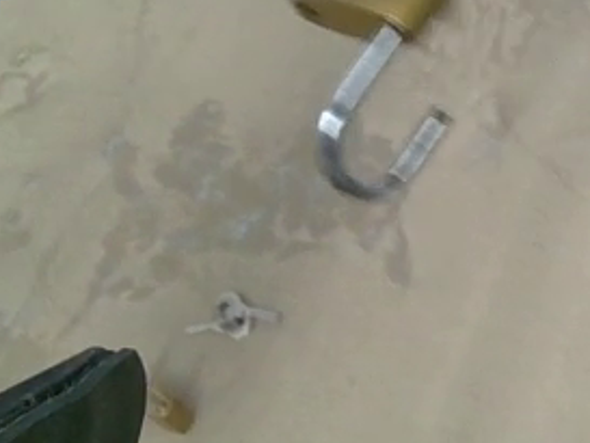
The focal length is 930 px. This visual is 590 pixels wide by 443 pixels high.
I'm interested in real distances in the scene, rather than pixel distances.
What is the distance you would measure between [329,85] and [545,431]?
9.22 inches

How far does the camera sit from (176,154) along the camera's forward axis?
21.27 inches

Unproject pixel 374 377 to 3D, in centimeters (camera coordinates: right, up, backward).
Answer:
(3.9, -7.3, -44.1)

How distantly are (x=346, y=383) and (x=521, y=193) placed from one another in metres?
0.130

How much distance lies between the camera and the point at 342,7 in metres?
0.205

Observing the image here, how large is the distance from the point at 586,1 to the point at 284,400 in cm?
28.0

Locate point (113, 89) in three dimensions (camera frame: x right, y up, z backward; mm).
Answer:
(-104, 78, -578)

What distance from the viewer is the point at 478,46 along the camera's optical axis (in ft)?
1.700

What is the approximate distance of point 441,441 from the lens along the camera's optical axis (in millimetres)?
415

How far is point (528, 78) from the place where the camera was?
19.58 inches

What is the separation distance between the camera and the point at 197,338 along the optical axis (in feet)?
1.569

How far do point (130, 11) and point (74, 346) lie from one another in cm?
22.4

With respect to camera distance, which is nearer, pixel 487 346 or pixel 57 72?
pixel 487 346

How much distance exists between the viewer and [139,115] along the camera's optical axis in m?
0.563

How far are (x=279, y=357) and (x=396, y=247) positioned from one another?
79 mm

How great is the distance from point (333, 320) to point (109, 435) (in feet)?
1.061

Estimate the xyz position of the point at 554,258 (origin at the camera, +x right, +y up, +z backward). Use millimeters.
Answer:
(127, -18, -442)

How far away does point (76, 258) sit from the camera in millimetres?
524

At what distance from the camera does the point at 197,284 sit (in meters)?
0.494
